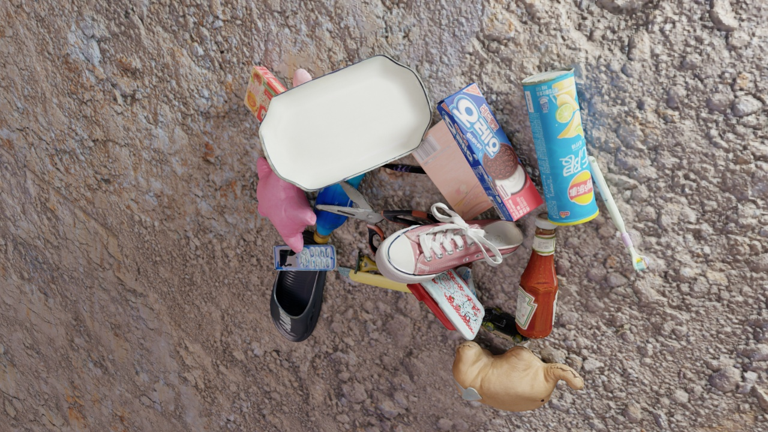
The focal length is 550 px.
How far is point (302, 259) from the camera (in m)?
1.027
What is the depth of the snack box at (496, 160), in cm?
81.3
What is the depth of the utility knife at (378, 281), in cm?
103.8
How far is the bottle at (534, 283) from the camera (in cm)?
87.6
